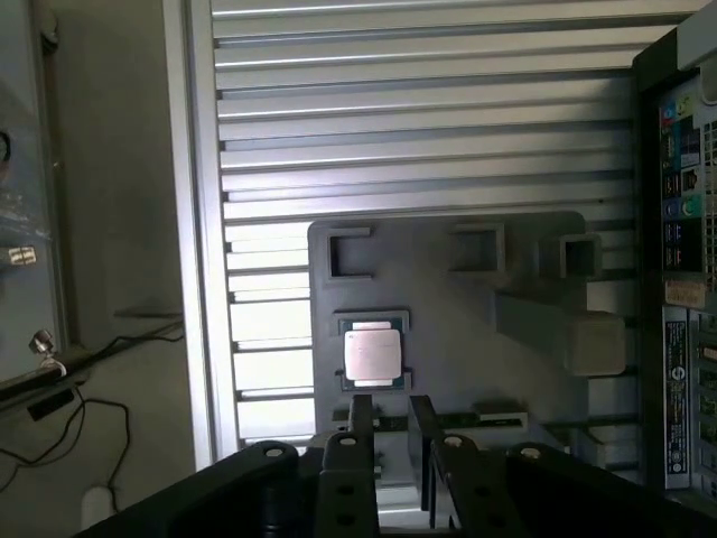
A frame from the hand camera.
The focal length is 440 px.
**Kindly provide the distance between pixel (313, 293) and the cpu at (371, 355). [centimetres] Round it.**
6

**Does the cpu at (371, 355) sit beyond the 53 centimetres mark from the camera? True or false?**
false

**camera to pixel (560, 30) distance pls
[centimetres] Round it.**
34

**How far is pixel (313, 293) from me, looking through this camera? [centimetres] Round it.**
34

